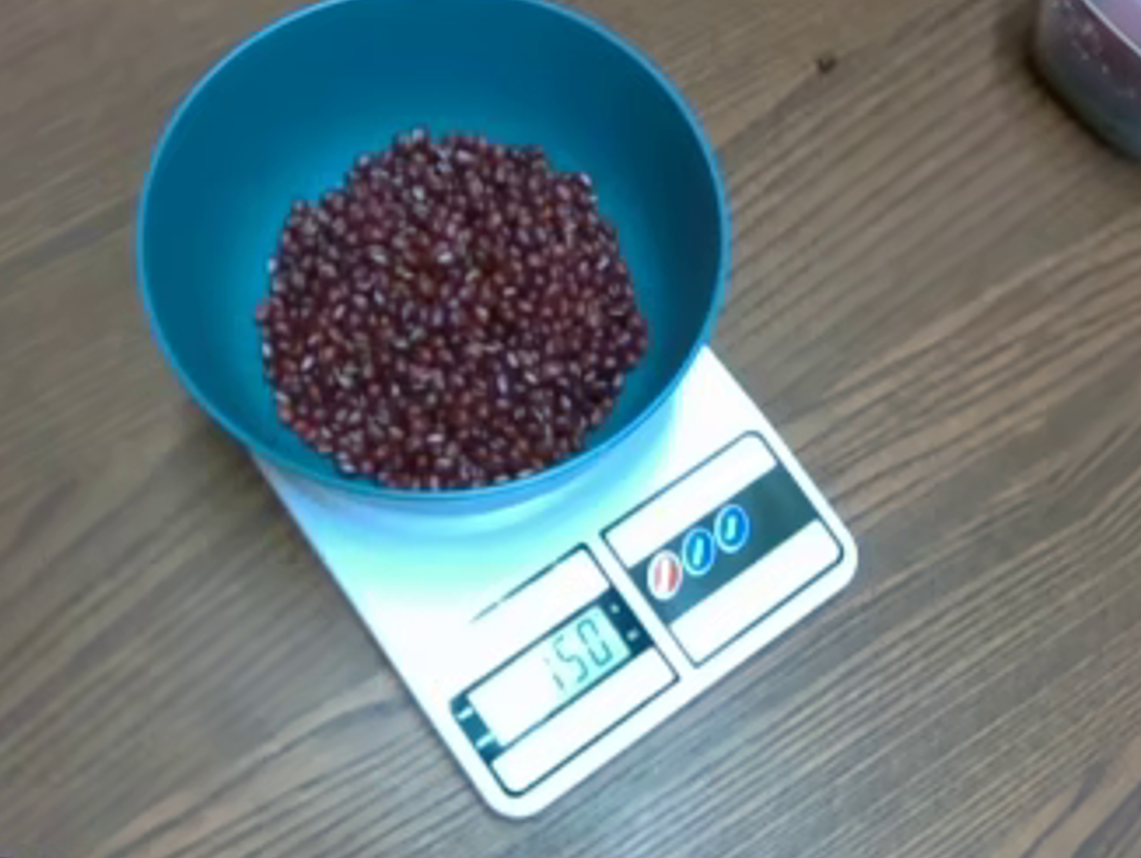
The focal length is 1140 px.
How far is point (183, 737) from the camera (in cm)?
37.3
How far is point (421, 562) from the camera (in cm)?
37.4
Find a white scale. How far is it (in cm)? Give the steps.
Position in the image: (565, 611)
Opposite edges: (387, 651), (754, 406)
Apparent span = √((754 − 387)² + (651 − 406)²) = 441 px
Real span ≈ 15.1 cm
Depth = focal length × real span / apparent span = 1140 × 15.1 / 441 = 39.0 cm
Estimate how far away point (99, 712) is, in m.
0.374
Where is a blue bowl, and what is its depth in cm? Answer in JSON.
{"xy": [414, 54], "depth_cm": 36.4}
